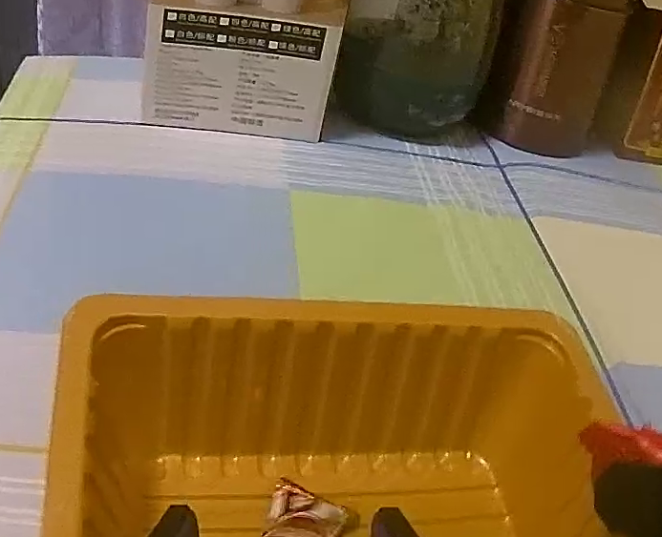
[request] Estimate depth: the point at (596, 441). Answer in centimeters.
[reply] 18.2 centimeters
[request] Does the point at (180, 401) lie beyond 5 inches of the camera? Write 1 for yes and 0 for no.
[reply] 1
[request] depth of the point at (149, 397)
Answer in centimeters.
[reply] 26.7 centimeters
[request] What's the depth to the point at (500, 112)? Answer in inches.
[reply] 22.9 inches
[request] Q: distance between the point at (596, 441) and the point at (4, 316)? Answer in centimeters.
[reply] 28.0 centimeters
